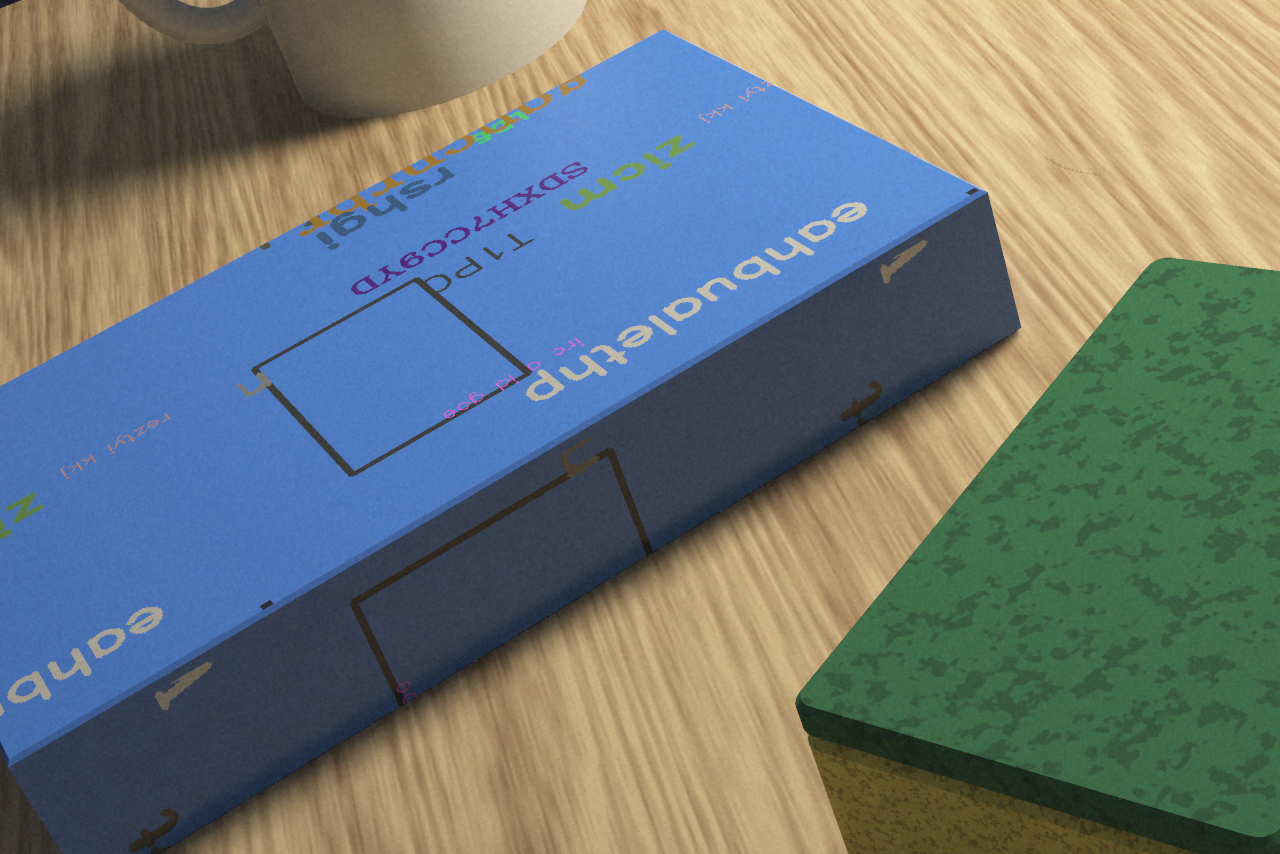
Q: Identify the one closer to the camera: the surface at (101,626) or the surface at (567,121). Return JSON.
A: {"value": "surface at (101,626)"}
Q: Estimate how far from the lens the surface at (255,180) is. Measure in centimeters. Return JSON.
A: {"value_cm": 58.8}
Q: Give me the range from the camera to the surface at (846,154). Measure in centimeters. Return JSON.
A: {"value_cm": 43.9}
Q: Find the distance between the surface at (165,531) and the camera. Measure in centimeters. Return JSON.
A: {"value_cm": 40.3}
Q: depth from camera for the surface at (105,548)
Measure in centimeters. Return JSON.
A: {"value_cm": 40.5}
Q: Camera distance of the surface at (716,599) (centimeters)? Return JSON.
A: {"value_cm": 39.4}
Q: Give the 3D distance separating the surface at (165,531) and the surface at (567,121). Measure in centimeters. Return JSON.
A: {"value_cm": 13.7}
